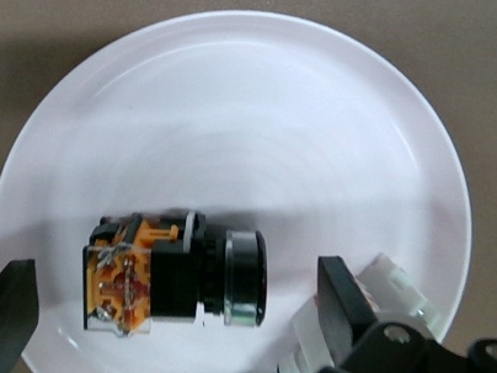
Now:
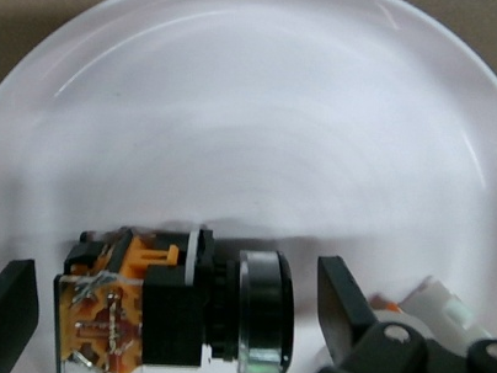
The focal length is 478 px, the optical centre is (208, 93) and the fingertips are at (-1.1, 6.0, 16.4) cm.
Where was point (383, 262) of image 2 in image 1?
[342, 241]
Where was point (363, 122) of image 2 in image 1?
[324, 129]
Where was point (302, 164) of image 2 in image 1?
[275, 161]
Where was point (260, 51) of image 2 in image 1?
[242, 73]
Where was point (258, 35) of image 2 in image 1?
[241, 61]
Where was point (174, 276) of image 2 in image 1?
[175, 248]
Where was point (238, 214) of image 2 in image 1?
[224, 201]
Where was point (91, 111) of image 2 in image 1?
[110, 121]
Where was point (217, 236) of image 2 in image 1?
[208, 217]
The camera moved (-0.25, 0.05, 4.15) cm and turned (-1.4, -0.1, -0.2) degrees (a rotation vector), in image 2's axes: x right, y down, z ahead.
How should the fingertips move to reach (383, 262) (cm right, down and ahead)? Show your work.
Same point in image 1: (342, 241)
Lens distortion: small
With the camera's turn undone = (342, 241) rotated by (1.4, 0.1, 0.2) degrees = (341, 229)
Shift in x = 341 - 383 = -42 px
Pixels from centre = 341 - 208 = 133 px
Depth = (focal length × move right - pixels from centre × move ahead) / shift = (478 × (-0.25) - 133 × 4.15) / (-42) = (-119.5 - 551.95) / (-42) = -671.45 / (-42) = 16.0 cm
Right of the camera = (x - centre x) × depth / focal length = (383 - 208) × 16.0 / 478 = 5.9 cm
Down from the camera = (y - centre y) × depth / focal length = (262 - 93) × 16.0 / 478 = 5.7 cm
From the fingertips = (right, down, depth) - fingertips = (5.9, 5.7, 16.0) - (-1.1, 6.0, 16.4) = (7.0, -0.3, -0.4) cm
Between the fingers? no
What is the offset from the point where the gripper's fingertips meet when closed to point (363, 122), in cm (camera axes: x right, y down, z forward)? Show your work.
Same point in image 1: (324, 129)
Lens distortion: small
With the camera's turn undone = (324, 129) rotated by (1.4, 0.1, 0.2) degrees = (325, 118)
Shift in x = 325 - 363 = -38 px
Pixels from centre = 325 - 208 = 117 px
Depth = (focal length × move right - pixels from centre × move ahead) / shift = (478 × (-0.25) - 117 × 4.15) / (-38) = (-119.5 - 485.55) / (-38) = -605.05 / (-38) = 15.9 cm
Right of the camera = (x - centre x) × depth / focal length = (363 - 208) × 15.9 / 478 = 5.2 cm
Down from the camera = (y - centre y) × depth / focal length = (122 - 93) × 15.9 / 478 = 1.0 cm
From the fingertips = (right, down, depth) - fingertips = (5.2, 1.0, 15.9) - (-1.1, 6.0, 16.4) = (6.3, -5.0, -0.5) cm
Between the fingers? no
